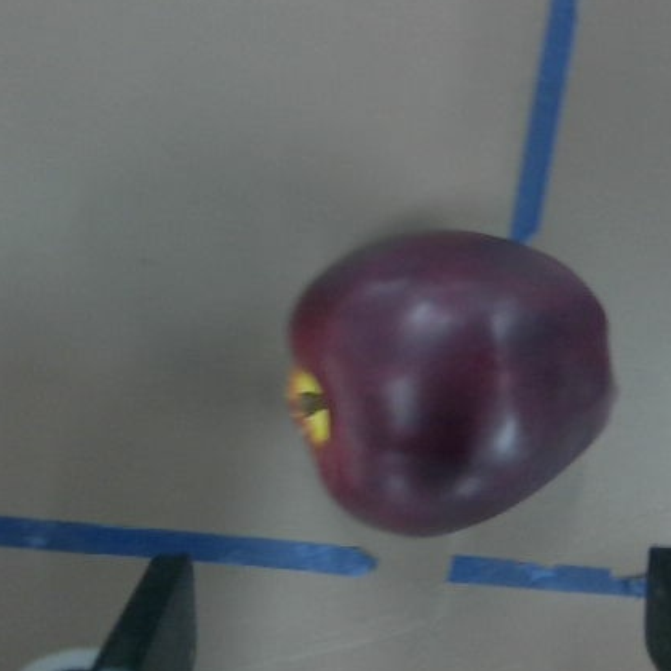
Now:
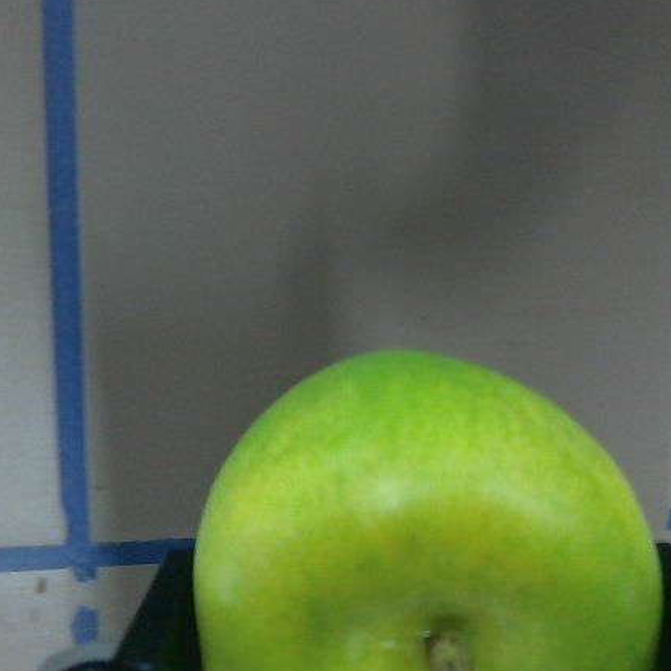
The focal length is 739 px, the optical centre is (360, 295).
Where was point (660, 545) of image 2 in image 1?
on the gripper
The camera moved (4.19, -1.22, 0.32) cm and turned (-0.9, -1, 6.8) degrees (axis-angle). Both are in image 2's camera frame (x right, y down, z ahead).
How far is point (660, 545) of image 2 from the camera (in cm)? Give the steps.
In image 1: it moves with the camera, so can't triangulate
Depth ≈ 14.4 cm
